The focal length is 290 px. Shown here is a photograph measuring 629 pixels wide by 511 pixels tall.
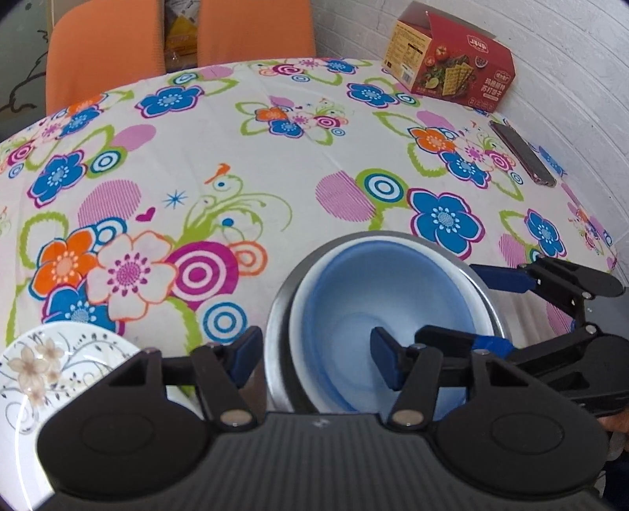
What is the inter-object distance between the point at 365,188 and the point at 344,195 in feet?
0.082

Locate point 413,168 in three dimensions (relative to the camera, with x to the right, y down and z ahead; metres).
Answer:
(0.095, -0.100, 0.293)

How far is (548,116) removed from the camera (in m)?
0.400

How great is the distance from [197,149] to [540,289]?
31.3 cm

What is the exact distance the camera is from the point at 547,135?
418mm

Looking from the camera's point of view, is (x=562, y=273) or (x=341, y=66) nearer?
(x=562, y=273)

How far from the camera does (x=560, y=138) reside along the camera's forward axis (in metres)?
0.396

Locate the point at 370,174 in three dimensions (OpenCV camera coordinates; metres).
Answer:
(0.044, -0.084, 0.272)

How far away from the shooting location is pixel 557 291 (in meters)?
0.154

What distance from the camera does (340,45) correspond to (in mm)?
834

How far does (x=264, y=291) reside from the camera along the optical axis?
186 mm

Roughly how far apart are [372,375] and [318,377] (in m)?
0.044

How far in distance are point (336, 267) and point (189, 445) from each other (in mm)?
105

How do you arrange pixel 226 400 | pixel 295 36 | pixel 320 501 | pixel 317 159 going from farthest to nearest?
pixel 295 36 → pixel 317 159 → pixel 226 400 → pixel 320 501

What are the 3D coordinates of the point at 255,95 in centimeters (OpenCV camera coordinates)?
(-8.7, -20.8, 31.7)

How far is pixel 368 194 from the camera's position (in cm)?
25.5

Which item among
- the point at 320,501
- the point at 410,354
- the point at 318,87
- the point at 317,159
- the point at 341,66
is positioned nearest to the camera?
the point at 320,501

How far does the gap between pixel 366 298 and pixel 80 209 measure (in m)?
0.245

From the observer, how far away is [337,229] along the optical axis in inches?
8.88

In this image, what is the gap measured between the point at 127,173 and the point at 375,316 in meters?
0.243

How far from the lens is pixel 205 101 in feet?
0.966

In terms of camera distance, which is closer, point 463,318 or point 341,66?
point 463,318

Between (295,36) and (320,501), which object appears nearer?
(320,501)
